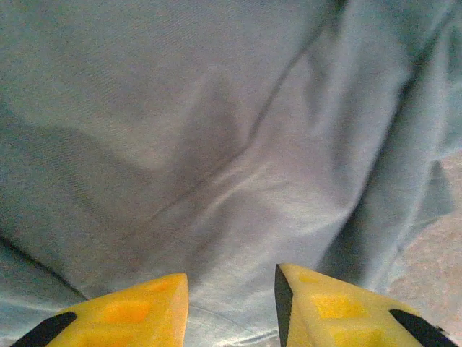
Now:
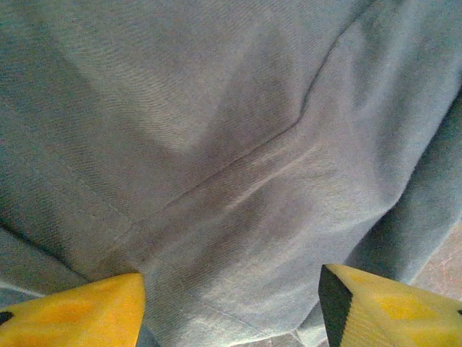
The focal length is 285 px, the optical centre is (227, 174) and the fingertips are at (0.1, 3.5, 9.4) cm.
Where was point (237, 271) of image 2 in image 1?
[215, 274]
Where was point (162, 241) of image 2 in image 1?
[146, 253]
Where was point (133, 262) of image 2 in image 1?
[124, 271]
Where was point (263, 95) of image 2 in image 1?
[217, 126]
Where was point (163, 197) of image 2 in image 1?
[143, 215]
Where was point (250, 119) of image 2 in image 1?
[210, 148]
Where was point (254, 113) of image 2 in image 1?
[212, 143]
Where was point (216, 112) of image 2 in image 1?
[178, 144]
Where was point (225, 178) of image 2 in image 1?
[193, 195]
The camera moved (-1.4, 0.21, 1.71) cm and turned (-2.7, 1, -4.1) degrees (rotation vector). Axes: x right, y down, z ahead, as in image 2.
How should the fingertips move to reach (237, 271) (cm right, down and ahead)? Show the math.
Same point in image 1: (215, 274)
Lens distortion: small
With the camera's turn undone = (215, 274) rotated by (2.7, -1, 4.1) degrees = (204, 258)
Disparity in x = 204 - 237 = -33 px
Pixels from centre = 204 - 227 = -23 px
Depth = (focal length × move right - pixels from centre × move ahead) / disparity = (285 × (-1.4) - (-23) × 1.71) / (-33) = (-399 - (-39.33)) / (-33) = -359.67 / (-33) = 10.9 cm
Right of the camera = (x - centre x) × depth / focal length = (237 - 227) × 10.9 / 285 = 0.4 cm
Down from the camera = (y - centre y) × depth / focal length = (271 - 174) × 10.9 / 285 = 3.7 cm
Offset = (right, down, depth) - fingertips = (0.4, 3.7, 10.9) - (0.1, 3.5, 9.4) = (0.3, 0.2, 1.5) cm
Would the fingertips close on that exact spot? maybe
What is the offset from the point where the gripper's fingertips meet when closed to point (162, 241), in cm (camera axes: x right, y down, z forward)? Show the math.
Same point in image 1: (146, 253)
Lens distortion: small
With the camera's turn undone = (146, 253) rotated by (2.7, -1, 4.1) degrees = (137, 233)
Disparity in x = 137 - 162 = -25 px
Pixels from centre = 137 - 227 = -90 px
Depth = (focal length × move right - pixels from centre × move ahead) / disparity = (285 × (-1.4) - (-90) × 1.71) / (-25) = (-399 - (-153.9)) / (-25) = -245.1 / (-25) = 9.8 cm
Right of the camera = (x - centre x) × depth / focal length = (162 - 227) × 9.8 / 285 = -2.2 cm
Down from the camera = (y - centre y) × depth / focal length = (241 - 174) × 9.8 / 285 = 2.3 cm
Offset = (right, down, depth) - fingertips = (-2.2, 2.3, 9.8) - (0.1, 3.5, 9.4) = (-2.3, -1.2, 0.4) cm
Would the fingertips close on that exact spot? maybe
